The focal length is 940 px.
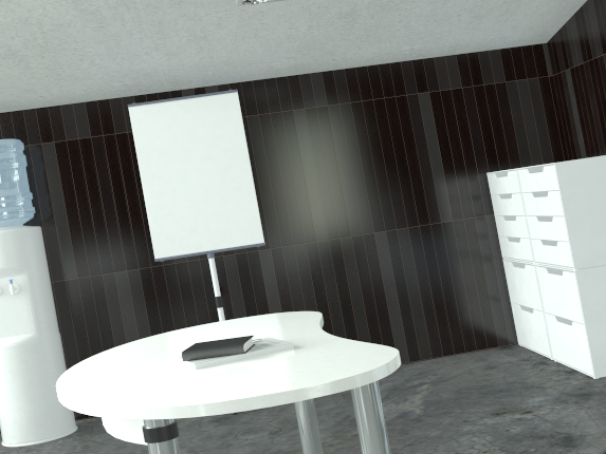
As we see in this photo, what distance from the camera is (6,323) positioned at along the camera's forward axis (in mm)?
5582

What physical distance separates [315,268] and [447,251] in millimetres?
890

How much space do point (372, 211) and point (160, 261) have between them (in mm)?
1431

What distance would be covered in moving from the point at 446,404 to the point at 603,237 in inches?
48.0

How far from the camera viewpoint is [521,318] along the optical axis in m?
6.05

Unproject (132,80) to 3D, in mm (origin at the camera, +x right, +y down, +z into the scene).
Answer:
(-1036, -894, 5726)

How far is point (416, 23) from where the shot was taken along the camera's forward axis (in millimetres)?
5466

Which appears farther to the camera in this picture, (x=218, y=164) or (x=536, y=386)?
(x=218, y=164)

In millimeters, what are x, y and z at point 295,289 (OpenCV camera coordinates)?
(-46, 407, 6142)

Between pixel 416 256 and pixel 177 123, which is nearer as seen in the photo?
pixel 177 123

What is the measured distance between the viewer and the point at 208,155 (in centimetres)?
567

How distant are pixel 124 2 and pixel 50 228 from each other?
6.53 ft

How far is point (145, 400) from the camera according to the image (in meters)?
2.33

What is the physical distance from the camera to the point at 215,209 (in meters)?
5.68

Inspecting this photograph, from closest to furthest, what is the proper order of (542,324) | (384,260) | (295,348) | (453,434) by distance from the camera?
(295,348) → (453,434) → (542,324) → (384,260)

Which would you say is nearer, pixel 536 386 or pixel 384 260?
pixel 536 386

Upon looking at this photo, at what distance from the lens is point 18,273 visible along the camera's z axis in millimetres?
5551

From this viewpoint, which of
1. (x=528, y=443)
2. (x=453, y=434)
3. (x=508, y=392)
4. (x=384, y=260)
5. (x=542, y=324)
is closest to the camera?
(x=528, y=443)

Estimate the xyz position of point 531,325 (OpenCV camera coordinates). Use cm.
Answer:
(144, 62, 588)

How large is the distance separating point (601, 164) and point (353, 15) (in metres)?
1.58

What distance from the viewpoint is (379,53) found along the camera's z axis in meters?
5.94

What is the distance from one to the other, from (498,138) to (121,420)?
4.27m

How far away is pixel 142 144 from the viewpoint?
18.6 feet
